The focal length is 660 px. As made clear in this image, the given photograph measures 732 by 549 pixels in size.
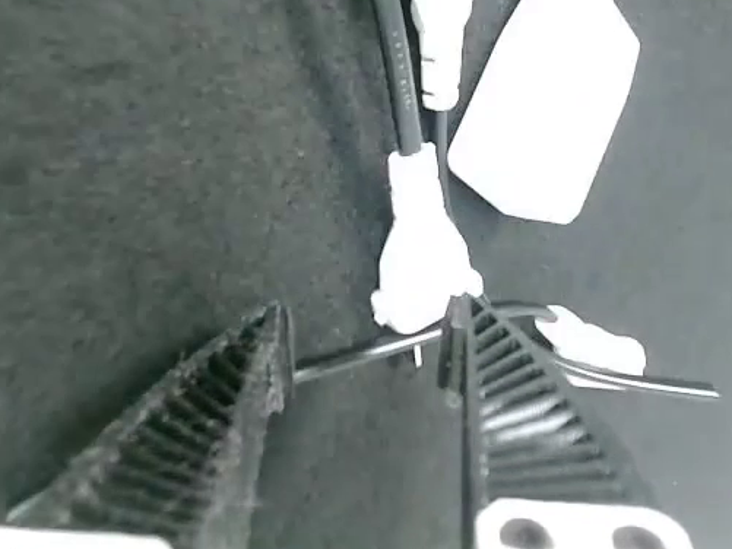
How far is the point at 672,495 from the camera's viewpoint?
29.6 centimetres

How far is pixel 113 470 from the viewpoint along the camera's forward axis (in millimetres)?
88

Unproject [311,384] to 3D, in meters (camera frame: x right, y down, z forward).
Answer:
(-0.012, 0.025, 0.151)

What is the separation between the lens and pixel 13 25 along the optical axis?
0.094 m

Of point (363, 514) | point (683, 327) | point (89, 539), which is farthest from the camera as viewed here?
point (683, 327)

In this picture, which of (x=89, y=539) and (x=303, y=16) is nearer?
(x=89, y=539)

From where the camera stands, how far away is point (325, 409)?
0.155 meters

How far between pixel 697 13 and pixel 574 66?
3.52 inches

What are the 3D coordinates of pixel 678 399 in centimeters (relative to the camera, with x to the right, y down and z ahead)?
(12.5, 5.0, 27.3)

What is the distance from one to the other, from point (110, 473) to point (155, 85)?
62 millimetres

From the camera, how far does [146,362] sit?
12.3 cm

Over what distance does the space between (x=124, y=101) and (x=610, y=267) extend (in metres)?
0.164

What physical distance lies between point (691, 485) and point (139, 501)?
28.8 cm

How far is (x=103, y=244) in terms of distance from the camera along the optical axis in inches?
4.39

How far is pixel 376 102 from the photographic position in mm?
139

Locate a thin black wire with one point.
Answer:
[352,356]

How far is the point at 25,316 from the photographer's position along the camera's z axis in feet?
0.351

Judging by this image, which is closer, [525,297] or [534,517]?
[534,517]
